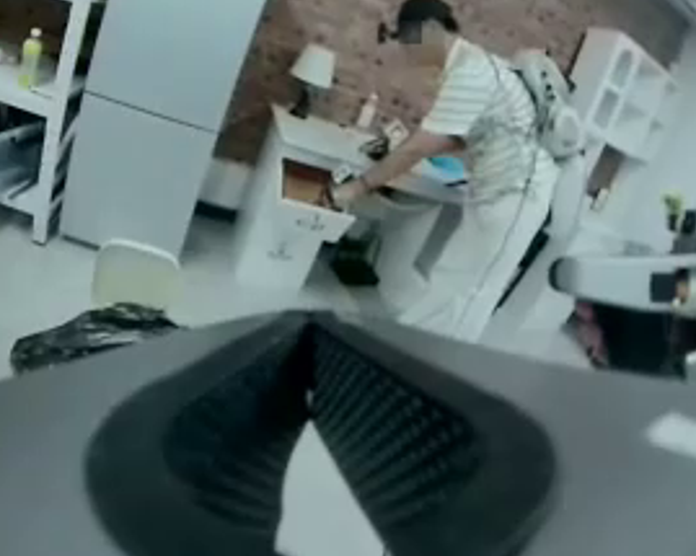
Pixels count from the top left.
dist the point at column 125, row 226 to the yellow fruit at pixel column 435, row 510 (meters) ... Not in this picture
measured depth of the bag at pixel column 94, row 337 (meters) ... 0.77
the point at column 614, row 76 camera range (meters) ... 2.11
